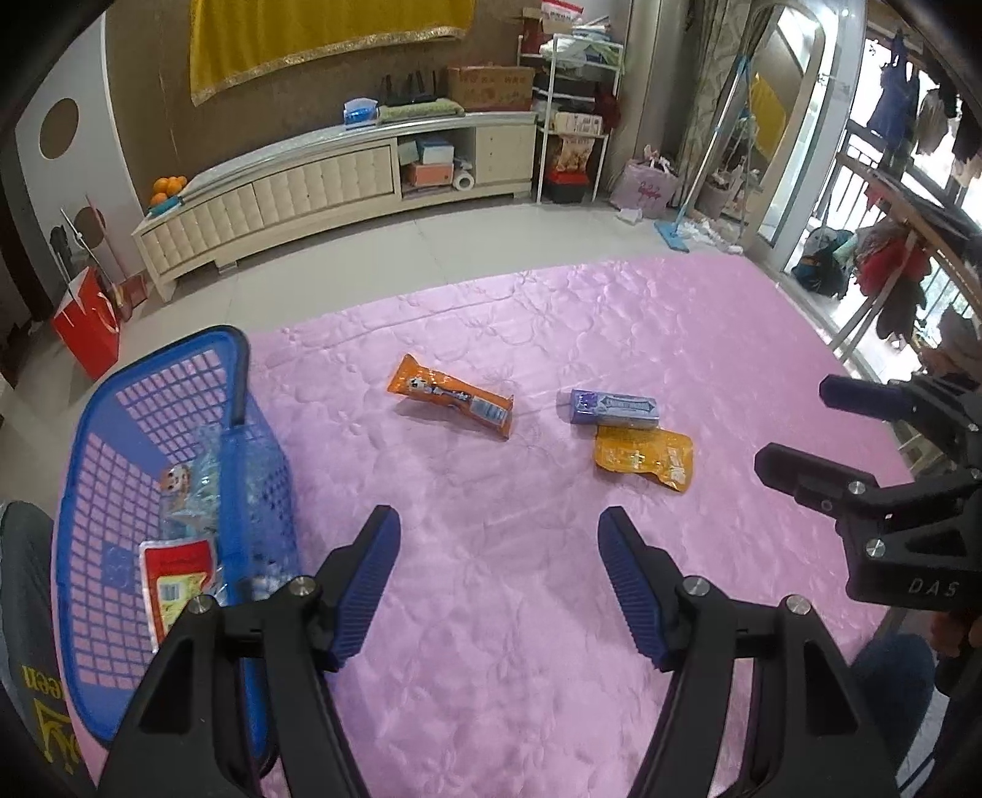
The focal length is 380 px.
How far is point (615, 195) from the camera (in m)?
1.480
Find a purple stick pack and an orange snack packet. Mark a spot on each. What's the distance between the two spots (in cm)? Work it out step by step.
Purple stick pack: pixel (614, 406), depth: about 30.9 cm
Orange snack packet: pixel (451, 395), depth: about 30.5 cm
Difference in the image plane: about 13.6 cm
Depth difference = 30.9 - 30.5 = 0.4 cm
Distance = sqrt(difference in the image plane^2 + depth difference^2) = sqrt(13.6^2 + 0.4^2) = 13.6 cm
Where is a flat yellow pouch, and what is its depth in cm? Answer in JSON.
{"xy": [645, 456], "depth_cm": 29.5}
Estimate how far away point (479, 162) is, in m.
1.288
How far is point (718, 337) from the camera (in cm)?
39.7
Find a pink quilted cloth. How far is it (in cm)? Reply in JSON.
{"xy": [491, 491], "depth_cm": 28.0}
